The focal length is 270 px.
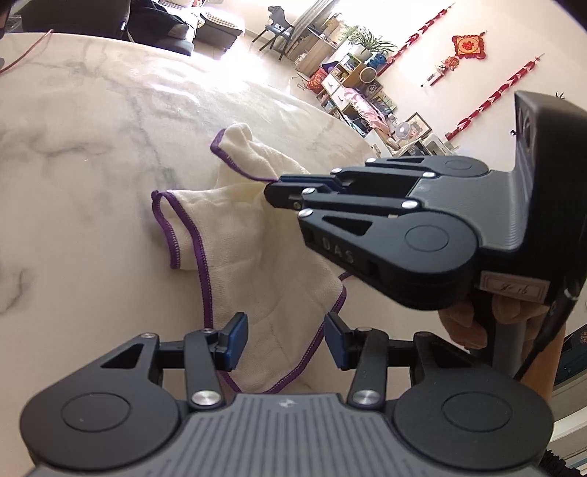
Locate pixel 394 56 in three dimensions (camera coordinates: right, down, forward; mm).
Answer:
(1276, -2347, 2433)

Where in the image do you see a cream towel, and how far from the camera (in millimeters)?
[249,250], 192 millimeters

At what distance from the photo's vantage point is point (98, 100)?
0.198 meters

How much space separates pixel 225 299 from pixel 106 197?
0.116 meters

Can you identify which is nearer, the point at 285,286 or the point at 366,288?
the point at 285,286

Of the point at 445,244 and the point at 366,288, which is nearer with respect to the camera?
the point at 445,244

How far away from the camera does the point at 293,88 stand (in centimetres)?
288.4

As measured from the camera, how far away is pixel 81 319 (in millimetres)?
119

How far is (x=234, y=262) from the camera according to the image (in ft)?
0.599

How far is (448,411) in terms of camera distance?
48 mm

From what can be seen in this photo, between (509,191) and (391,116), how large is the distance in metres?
2.963

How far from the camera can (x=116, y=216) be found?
16.3 cm

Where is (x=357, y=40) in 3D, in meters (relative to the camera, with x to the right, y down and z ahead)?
(0.890, -2.700, 2.594)

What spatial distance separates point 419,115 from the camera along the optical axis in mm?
2239

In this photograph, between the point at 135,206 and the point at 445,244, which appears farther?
the point at 135,206

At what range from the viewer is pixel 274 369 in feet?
0.582

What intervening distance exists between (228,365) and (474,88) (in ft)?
9.385

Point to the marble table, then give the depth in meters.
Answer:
(73, 146), 0.162 meters

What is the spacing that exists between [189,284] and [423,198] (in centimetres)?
15.0
